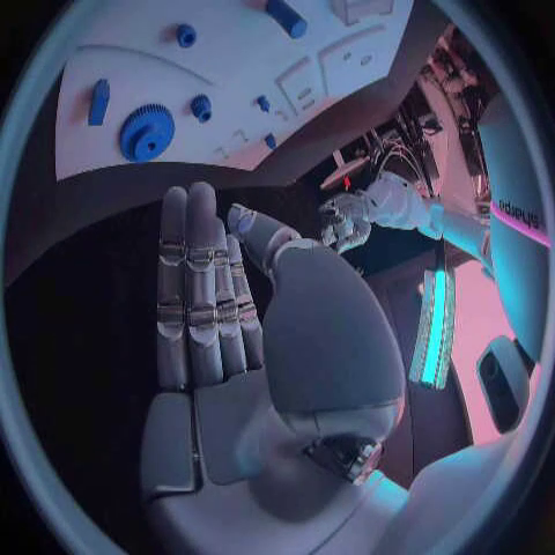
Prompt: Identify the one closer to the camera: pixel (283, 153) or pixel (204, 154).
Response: Pixel (204, 154).

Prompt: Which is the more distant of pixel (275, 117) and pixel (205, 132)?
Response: Pixel (275, 117).

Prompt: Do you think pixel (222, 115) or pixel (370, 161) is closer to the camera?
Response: Pixel (222, 115).

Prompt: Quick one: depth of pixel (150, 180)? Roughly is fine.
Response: Roughly 18cm.

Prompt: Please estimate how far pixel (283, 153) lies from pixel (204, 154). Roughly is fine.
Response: Roughly 26cm.

